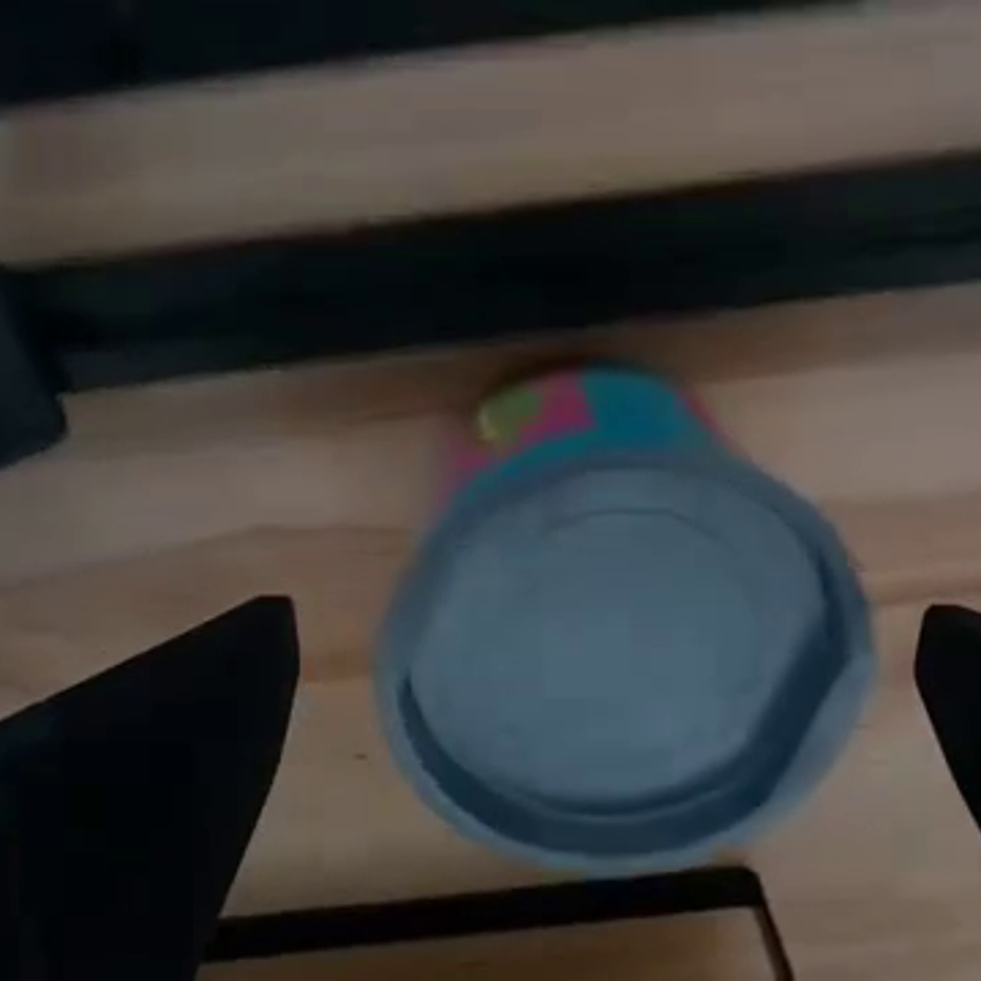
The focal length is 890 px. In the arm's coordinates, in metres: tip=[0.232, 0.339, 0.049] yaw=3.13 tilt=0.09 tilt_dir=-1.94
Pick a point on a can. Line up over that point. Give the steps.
Can: at (630, 652)
Spot straight below the gripper: (622, 628)
Error right in the picture ~ 0.001 m
Error up in the picture ~ -0.004 m
Picture right, in the arm's axes = (cos(yaw), sin(yaw)) = (cos(3.13), sin(3.13)) = (-1.000, 0.012)
Picture up, in the arm's axes = (-sin(yaw), cos(yaw)) = (-0.012, -1.000)
Move = error right * picture right + error up * picture up = 0.001 * (-1.000, 0.012) + (-0.004) * (-0.012, -1.000) = (-0.001, 0.004) m
New position = tip + move = (0.232, 0.339) + (-0.001, 0.004) = (0.231, 0.343) m
Distance to move = sqrt((-0.001)**2 + 0.004**2) = 0.004 m
Already lined up (within 0.02 m)? 0.004 < 0.02, so yes
